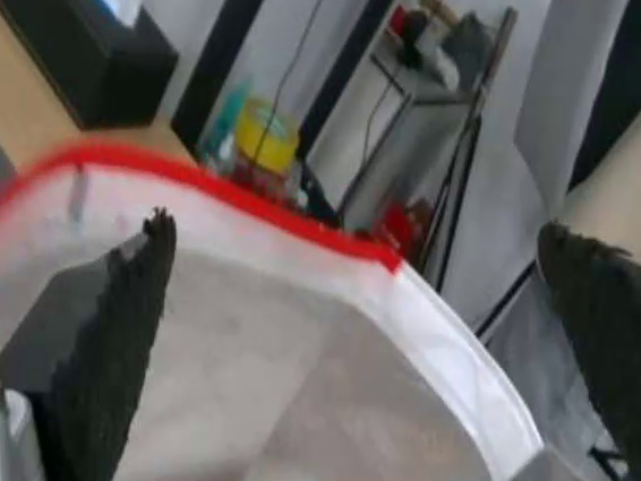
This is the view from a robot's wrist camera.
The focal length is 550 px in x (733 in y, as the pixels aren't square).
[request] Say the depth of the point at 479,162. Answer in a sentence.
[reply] Looking through the camera, the point at 479,162 is about 2.61 meters away.
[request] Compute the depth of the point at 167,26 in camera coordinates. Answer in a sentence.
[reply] In camera coordinates, the point at 167,26 has a depth of 0.93 meters.
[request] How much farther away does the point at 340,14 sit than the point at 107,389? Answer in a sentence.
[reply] The additional distance from the camera to the point at 340,14, beyond the point at 107,389, is 1.17 meters.
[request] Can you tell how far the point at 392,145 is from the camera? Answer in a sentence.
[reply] The distance between the lens and the point at 392,145 is 1.83 meters.
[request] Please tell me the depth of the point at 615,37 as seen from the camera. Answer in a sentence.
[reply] Measured from the camera, the point at 615,37 is 1.33 meters away.
